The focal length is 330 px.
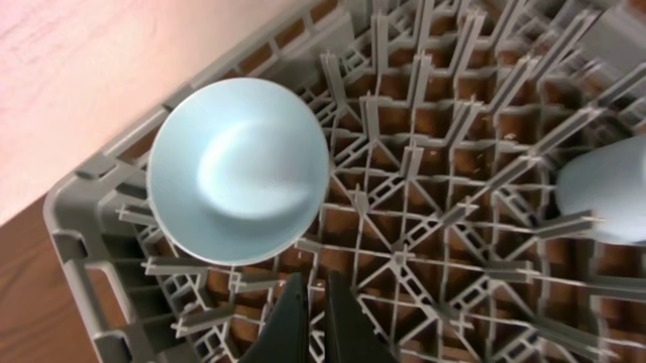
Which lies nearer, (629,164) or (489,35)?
(629,164)

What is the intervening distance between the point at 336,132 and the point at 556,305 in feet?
0.786

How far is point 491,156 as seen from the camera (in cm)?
29.2

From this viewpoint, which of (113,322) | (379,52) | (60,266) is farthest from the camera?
(60,266)

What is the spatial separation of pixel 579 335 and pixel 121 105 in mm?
464

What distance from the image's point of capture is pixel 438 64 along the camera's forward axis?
0.328 metres

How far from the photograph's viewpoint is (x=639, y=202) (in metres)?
0.203

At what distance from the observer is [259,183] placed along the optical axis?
9.48 inches

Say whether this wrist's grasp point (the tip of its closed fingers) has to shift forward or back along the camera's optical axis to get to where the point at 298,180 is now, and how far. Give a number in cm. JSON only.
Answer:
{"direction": "forward", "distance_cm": 13.6}

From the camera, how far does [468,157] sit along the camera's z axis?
306mm

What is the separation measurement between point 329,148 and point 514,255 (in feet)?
0.619

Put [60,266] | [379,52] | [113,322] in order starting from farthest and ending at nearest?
1. [60,266]
2. [379,52]
3. [113,322]

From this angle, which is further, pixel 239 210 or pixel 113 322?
pixel 113 322

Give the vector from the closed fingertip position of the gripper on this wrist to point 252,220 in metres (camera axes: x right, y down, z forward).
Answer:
(-0.048, -0.006, 0.140)

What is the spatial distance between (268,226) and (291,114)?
7.9cm

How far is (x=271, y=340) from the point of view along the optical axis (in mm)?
62

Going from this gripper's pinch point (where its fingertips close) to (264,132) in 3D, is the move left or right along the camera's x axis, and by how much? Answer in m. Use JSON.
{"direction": "left", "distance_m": 0.040}

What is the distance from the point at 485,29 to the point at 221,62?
259mm

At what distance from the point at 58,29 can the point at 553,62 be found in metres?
0.427

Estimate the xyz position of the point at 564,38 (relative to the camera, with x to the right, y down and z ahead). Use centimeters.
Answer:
(20.4, -11.8, 27.0)

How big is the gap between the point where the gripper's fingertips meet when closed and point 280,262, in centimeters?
22.8

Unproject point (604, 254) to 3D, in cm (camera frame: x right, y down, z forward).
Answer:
(23.4, 6.2, 26.7)

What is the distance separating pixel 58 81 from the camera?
307 millimetres

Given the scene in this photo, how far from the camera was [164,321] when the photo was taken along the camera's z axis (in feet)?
0.979

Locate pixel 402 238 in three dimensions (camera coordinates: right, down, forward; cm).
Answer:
(7.3, 5.2, 29.0)

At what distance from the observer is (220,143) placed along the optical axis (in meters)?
0.245

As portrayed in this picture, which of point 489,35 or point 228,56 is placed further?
point 489,35
